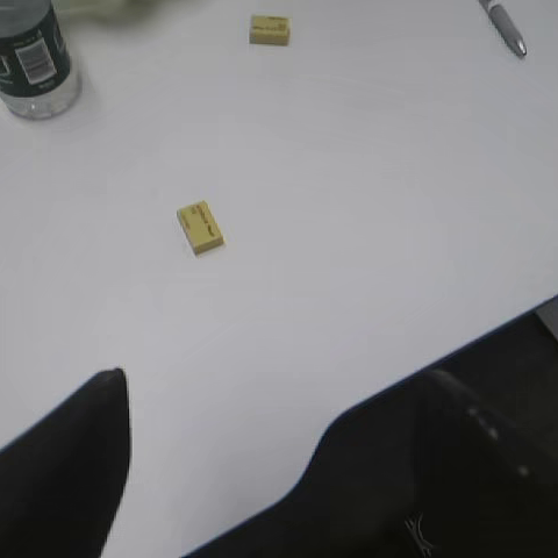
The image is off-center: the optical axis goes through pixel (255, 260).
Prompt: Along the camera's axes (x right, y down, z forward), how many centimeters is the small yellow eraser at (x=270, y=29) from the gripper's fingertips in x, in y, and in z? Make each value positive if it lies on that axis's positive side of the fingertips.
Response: (1.0, -21.9, 34.9)

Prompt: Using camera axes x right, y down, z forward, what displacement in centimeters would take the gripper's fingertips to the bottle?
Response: (-15.7, -17.6, 24.9)

